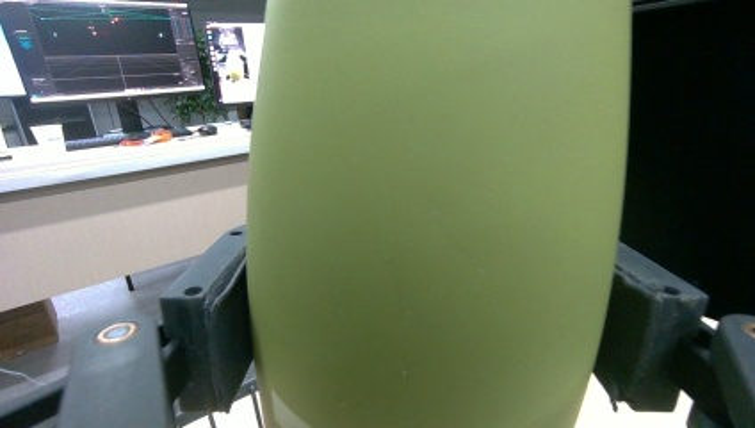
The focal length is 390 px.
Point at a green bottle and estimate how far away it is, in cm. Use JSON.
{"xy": [442, 109], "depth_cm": 5.0}
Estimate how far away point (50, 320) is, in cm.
150.0
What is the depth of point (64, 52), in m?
1.350
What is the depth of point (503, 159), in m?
0.051
